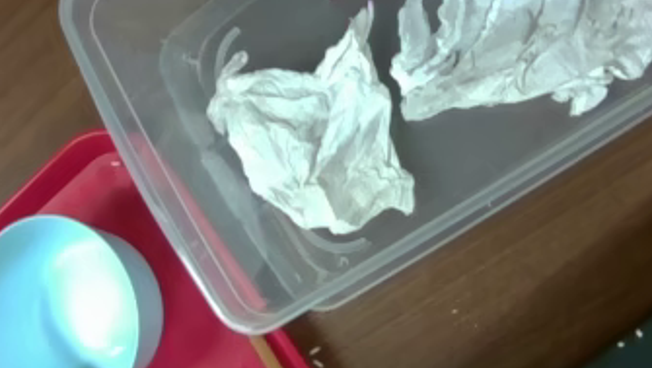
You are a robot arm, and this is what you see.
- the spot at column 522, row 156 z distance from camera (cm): 32
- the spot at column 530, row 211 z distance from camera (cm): 32
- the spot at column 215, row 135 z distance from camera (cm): 37
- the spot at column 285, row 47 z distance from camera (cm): 36
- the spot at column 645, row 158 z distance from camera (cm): 31
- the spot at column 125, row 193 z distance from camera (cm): 39
